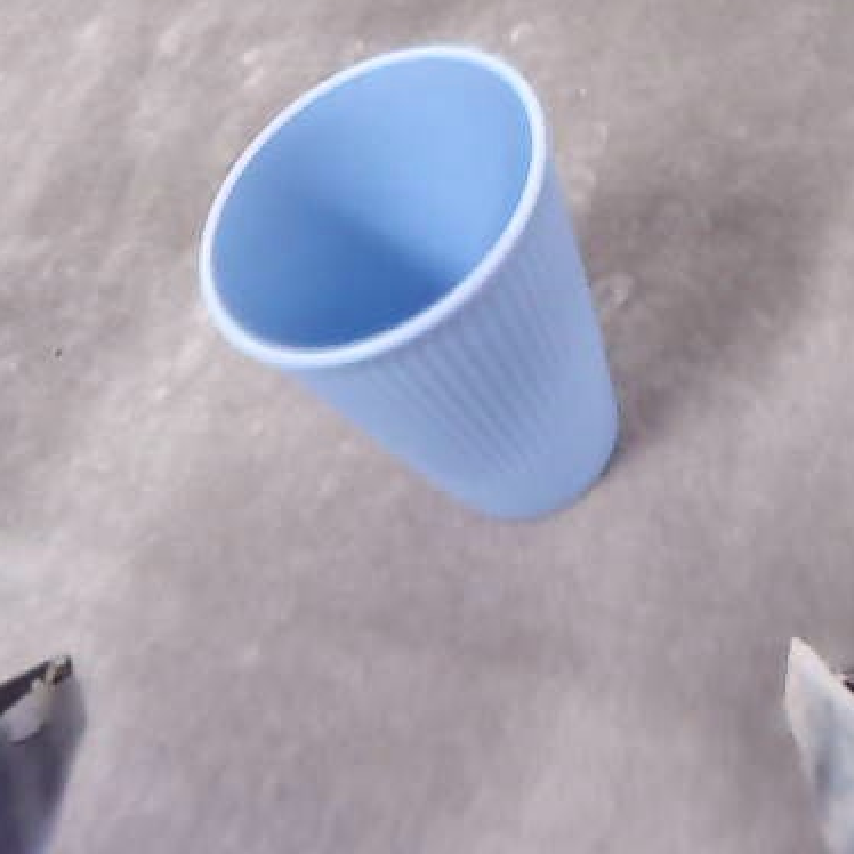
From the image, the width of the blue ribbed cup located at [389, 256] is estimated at 7.8 centimeters.
